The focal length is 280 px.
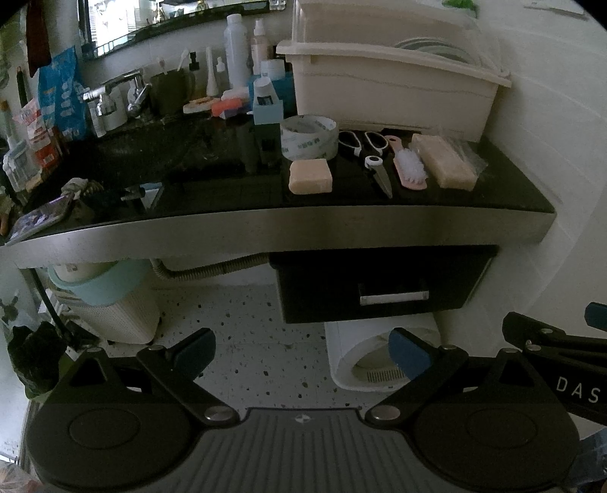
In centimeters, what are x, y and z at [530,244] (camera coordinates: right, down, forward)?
(41.0, -4.0, 38.8)

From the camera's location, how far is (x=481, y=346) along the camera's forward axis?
0.56m

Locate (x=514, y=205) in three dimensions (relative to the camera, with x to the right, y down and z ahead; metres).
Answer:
(0.298, -0.087, 0.312)

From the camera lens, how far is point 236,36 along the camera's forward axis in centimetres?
48.0

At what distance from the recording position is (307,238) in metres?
0.34

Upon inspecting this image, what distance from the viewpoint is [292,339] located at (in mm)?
1026

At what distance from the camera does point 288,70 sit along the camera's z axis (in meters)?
0.47

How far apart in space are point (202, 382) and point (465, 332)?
87.9 cm

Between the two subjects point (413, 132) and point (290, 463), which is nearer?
point (290, 463)

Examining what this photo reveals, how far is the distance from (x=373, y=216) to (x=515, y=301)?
38.1cm

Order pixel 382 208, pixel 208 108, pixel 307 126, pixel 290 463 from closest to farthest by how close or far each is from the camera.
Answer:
pixel 290 463, pixel 382 208, pixel 307 126, pixel 208 108

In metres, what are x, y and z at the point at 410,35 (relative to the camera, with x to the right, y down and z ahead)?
(0.189, -0.411, 0.347)

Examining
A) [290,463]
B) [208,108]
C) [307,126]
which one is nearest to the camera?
[290,463]

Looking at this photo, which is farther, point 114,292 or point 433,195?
point 114,292

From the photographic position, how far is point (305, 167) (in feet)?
1.06

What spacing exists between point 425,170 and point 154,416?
1.299 ft

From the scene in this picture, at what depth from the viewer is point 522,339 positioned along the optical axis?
10.5 cm

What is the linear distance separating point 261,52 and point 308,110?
266 mm

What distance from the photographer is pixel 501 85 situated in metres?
0.36

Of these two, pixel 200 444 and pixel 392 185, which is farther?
pixel 392 185

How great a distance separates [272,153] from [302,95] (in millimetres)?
124

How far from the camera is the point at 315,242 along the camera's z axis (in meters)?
0.34

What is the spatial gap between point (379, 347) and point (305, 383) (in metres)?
0.36
